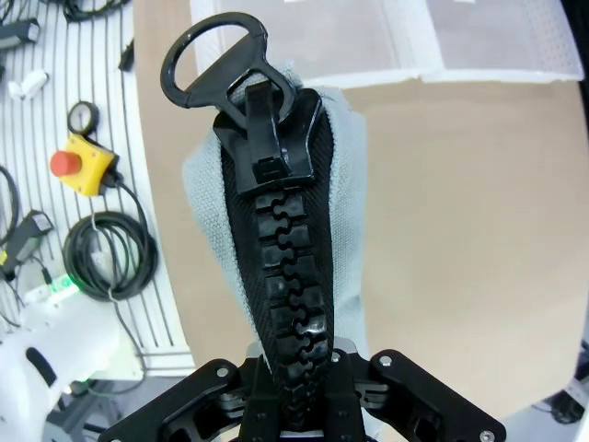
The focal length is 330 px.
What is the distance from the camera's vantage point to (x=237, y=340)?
1.247 ft

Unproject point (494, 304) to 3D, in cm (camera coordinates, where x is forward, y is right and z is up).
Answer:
(37.4, 26.0, -10.0)

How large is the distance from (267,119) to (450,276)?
0.35 metres

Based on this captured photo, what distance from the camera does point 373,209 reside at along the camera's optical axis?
356 millimetres

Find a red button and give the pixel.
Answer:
(63,164)

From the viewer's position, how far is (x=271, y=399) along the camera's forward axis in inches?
3.41

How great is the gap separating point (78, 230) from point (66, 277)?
0.09 meters

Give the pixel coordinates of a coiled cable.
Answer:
(110, 253)

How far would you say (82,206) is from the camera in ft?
1.60

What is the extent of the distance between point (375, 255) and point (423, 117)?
0.539ft

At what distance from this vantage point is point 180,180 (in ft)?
1.15

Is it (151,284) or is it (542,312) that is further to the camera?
(151,284)

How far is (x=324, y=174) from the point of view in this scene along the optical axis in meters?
0.09

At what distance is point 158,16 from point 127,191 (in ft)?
0.86

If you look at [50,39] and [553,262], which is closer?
[553,262]

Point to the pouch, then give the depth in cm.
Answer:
(276, 238), 8.4 cm

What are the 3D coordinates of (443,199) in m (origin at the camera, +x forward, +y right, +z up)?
(0.353, 0.168, 0.032)

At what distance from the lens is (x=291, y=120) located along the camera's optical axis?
8.9cm

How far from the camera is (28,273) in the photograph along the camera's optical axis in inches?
19.10

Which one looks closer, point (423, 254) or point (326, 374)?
point (326, 374)
